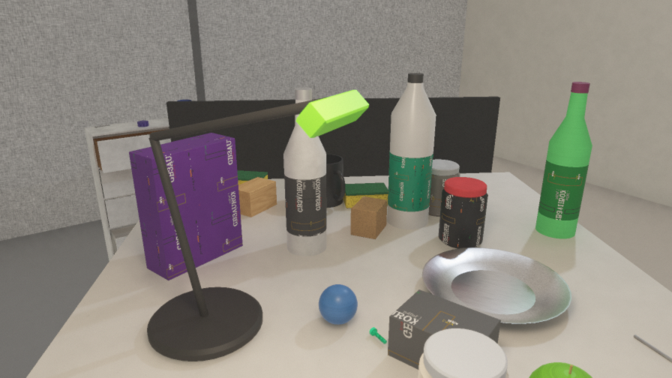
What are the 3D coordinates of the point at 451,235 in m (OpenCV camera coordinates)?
(0.219, 0.089, 0.908)

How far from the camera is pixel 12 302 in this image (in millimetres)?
2141

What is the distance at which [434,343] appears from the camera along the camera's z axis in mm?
465

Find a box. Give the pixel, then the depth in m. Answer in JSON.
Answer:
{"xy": [197, 199], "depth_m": 0.817}

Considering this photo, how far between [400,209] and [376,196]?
0.400 feet

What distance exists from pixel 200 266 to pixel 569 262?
2.171 feet

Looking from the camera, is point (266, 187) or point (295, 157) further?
point (266, 187)

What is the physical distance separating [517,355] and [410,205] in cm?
40.0

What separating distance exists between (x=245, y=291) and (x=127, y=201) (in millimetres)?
1617

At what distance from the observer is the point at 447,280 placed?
2.611ft

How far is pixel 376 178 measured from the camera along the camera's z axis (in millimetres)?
1295

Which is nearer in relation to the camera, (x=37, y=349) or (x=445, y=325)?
(x=445, y=325)

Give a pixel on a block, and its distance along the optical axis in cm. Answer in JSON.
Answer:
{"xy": [256, 196], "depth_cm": 105.6}

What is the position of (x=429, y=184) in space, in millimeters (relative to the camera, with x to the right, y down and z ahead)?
(191, -8, 983)

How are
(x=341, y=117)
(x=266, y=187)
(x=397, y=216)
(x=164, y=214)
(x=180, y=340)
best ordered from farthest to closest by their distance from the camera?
1. (x=266, y=187)
2. (x=397, y=216)
3. (x=164, y=214)
4. (x=180, y=340)
5. (x=341, y=117)

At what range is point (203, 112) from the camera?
1.357 m

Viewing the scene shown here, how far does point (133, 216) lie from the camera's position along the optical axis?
2.215 metres

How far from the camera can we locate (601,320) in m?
0.705

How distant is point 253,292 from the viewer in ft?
2.545

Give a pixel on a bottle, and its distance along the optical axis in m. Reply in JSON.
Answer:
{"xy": [565, 169], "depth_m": 0.910}
